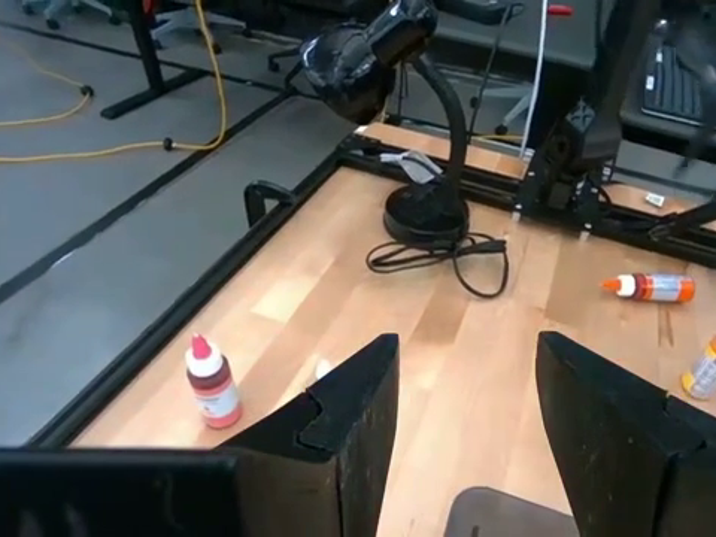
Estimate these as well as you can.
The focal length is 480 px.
Q1. In this wrist-cam shot, is the red bottle right of the fingers?
[1] Yes
[2] No
A1. 2

Q2. How far should I advance the hand so its fingertips are level with the red bottle?
[1] 26 centimetres
[2] 3 centimetres
[3] 13 centimetres
[4] 7 centimetres
A2. 1

